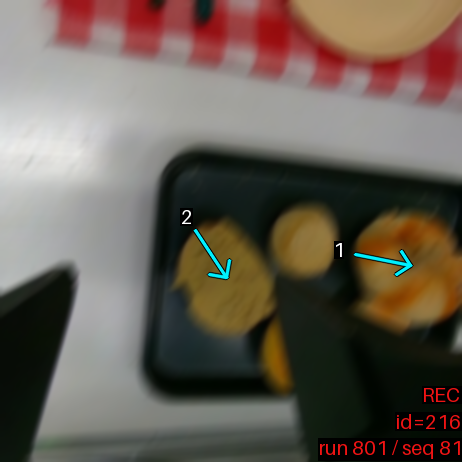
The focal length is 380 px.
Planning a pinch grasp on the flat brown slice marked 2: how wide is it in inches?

About 3.0 inches

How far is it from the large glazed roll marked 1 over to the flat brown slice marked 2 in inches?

About 6.8 inches

